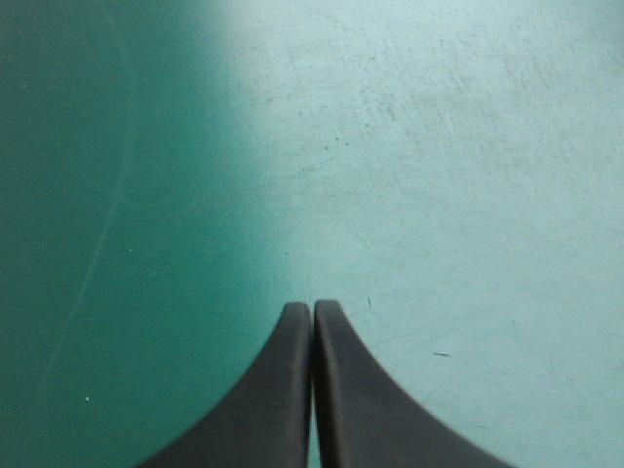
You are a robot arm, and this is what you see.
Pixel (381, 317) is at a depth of 296mm.
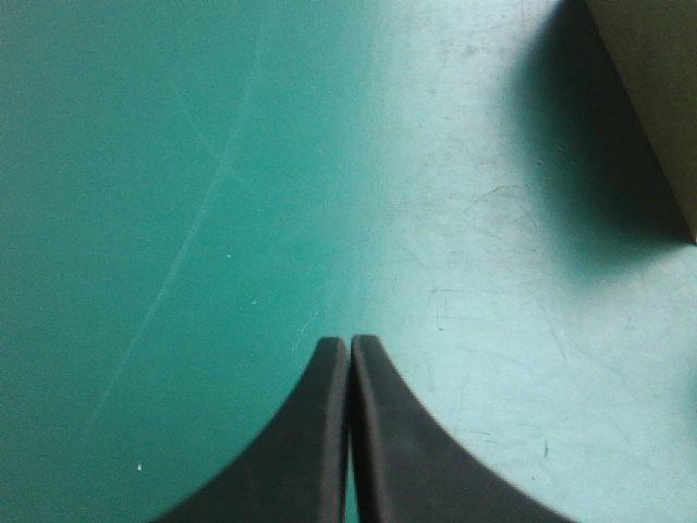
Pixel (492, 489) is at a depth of 64mm.
